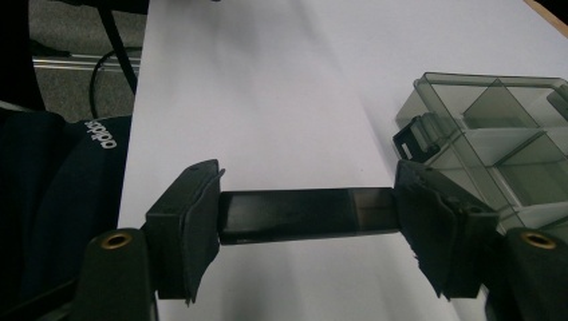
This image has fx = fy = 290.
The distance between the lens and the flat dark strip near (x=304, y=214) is 8.5 centimetres.
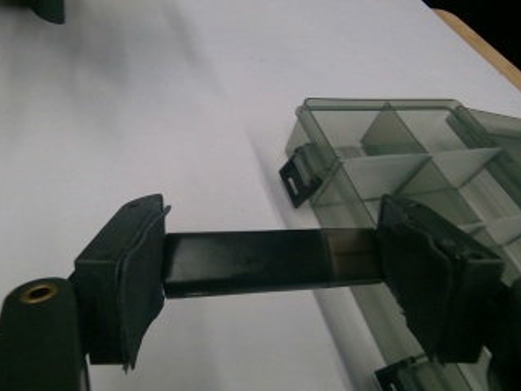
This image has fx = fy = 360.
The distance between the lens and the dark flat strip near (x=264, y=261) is 8.5 centimetres.
